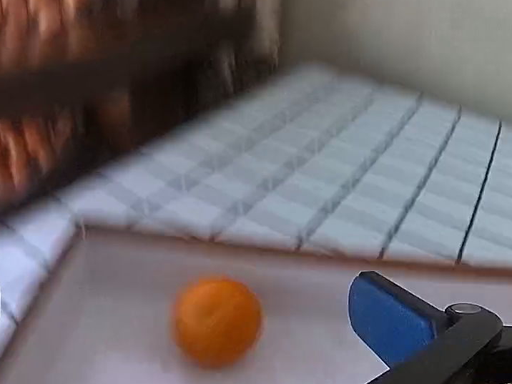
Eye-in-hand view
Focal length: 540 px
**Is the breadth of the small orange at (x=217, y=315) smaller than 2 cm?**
Nope.

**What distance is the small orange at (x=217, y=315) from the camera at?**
~22.0 cm.

